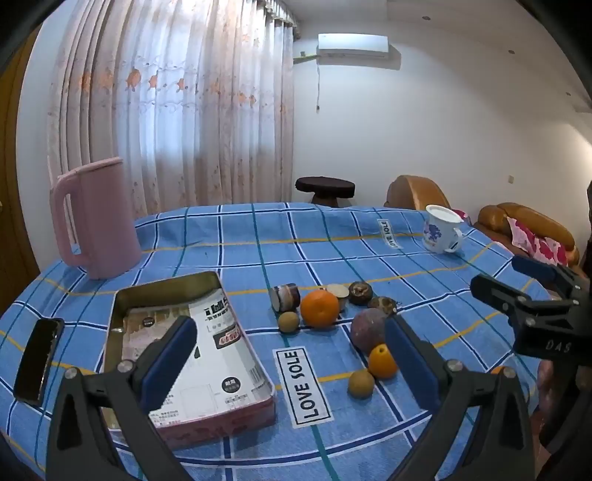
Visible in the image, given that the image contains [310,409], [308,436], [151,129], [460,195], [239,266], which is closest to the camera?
[308,436]

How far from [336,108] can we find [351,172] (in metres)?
0.790

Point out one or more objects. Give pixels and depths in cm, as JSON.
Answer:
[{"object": "blue checked cloth", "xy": [370, 252], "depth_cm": 45.7}, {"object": "small orange", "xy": [382, 361], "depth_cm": 18.9}, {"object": "purple round fruit", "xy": [370, 329], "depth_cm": 21.7}, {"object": "open tin box", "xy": [122, 303], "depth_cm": 23.9}]

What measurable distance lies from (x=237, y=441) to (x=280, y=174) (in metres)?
2.394

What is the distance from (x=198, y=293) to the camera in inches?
11.59

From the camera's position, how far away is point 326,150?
7.936ft

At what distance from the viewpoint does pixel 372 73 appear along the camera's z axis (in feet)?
5.992

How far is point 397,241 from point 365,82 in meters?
2.431

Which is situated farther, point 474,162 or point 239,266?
point 474,162

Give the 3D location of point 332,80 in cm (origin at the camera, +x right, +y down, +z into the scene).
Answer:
(48.7, -198.1, 201.5)

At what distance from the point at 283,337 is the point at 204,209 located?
1.198 feet

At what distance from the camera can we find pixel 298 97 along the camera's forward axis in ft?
7.190

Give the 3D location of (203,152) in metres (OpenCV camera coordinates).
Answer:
(-0.554, -0.650, 1.281)

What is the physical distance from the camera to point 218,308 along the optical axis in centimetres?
28.1

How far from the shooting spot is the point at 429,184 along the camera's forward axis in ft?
4.422

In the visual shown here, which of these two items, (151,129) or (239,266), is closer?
(239,266)

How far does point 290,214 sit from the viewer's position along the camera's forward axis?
19.70 inches

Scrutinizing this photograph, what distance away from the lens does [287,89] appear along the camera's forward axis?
1.997 m
